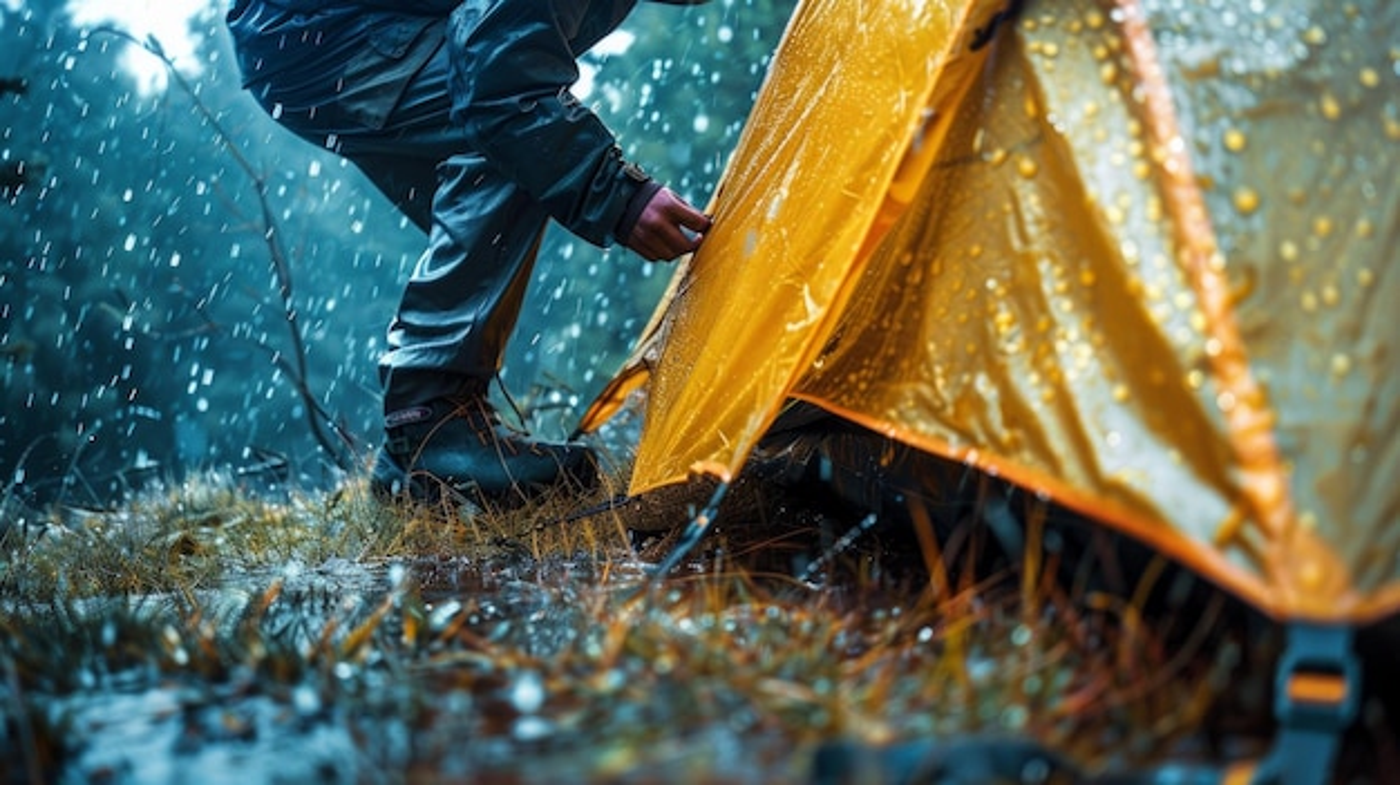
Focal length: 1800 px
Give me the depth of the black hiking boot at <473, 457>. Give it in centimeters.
Close to 238.4 centimeters.
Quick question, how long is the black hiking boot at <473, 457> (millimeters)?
My estimate is 290 millimeters.
